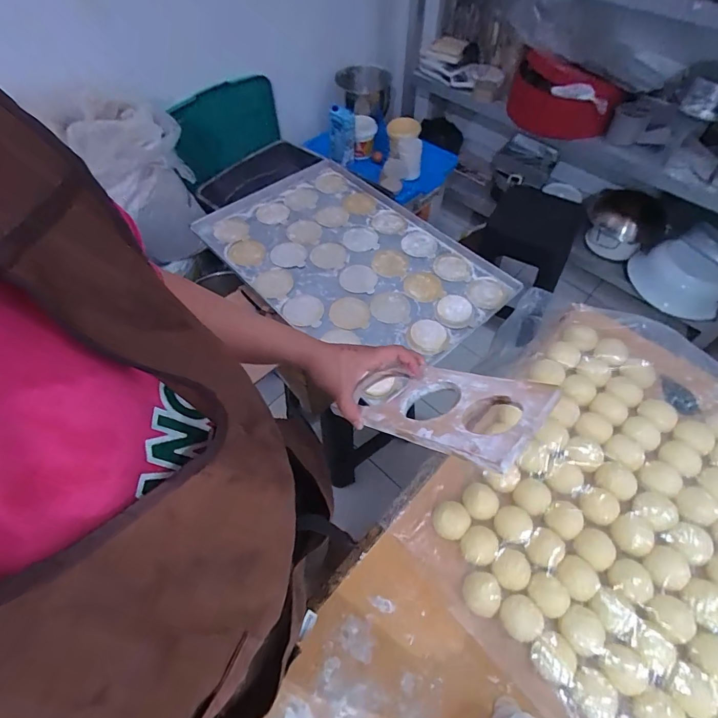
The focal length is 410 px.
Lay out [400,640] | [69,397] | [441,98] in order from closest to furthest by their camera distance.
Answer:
1. [69,397]
2. [400,640]
3. [441,98]

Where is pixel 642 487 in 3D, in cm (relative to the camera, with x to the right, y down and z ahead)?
(42.5, 19.3, 61.4)

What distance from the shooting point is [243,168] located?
5.468 ft

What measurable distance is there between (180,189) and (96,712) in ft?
4.684

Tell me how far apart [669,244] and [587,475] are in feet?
5.474

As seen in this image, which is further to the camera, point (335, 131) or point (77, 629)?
point (335, 131)

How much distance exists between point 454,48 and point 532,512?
197.6cm

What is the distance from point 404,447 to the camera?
1.396m

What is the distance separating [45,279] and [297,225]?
0.789 metres

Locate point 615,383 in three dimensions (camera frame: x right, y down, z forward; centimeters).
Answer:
(43.3, 4.1, 69.1)

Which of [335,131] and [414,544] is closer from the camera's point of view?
[414,544]

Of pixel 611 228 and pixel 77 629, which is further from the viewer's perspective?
pixel 611 228

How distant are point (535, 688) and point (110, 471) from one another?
52.9 centimetres

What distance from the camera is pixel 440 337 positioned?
769mm

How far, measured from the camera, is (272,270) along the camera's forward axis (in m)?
0.868

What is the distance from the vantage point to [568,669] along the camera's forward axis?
47.7 centimetres

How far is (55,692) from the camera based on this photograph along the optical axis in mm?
162

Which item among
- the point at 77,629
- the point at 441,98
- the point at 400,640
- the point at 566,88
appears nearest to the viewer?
the point at 77,629

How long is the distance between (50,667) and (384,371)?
438mm

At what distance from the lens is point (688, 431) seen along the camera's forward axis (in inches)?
25.60

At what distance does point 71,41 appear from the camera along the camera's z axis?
1261mm

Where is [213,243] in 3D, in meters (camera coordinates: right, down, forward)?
(-0.317, -0.251, 0.891)

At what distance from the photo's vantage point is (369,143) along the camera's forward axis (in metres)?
1.752
